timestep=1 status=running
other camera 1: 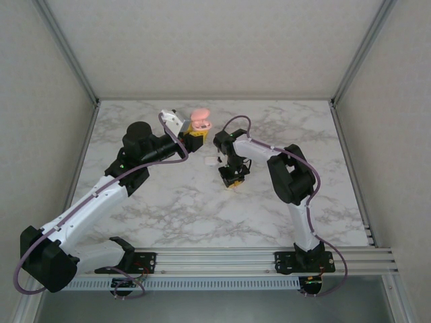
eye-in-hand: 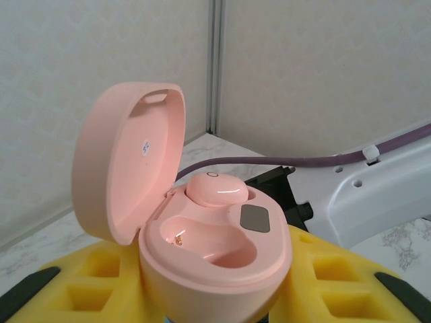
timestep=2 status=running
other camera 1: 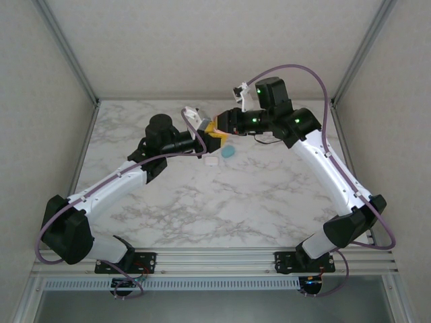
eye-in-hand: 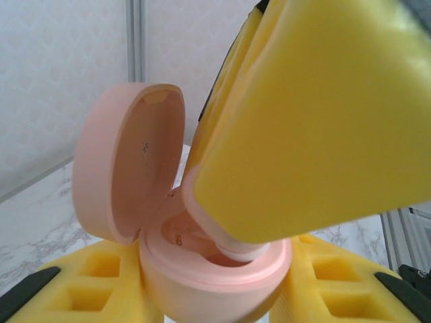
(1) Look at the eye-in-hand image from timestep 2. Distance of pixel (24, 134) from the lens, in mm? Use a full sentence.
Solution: Pixel (24, 134) lies at roughly 518 millimetres from the camera.
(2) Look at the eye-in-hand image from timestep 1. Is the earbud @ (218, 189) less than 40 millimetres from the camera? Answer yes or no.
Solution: no
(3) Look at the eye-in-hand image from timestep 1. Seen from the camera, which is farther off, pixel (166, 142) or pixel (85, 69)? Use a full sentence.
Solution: Between pixel (85, 69) and pixel (166, 142), the one that lies farther from the camera is pixel (85, 69).
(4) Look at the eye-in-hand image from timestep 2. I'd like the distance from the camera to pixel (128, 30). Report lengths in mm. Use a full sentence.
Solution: In camera coordinates, pixel (128, 30) has a depth of 683 millimetres.
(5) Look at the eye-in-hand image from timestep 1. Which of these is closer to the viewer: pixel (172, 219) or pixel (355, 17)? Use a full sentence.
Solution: Depth-wise, of pixel (172, 219) and pixel (355, 17), the nearer is pixel (172, 219).
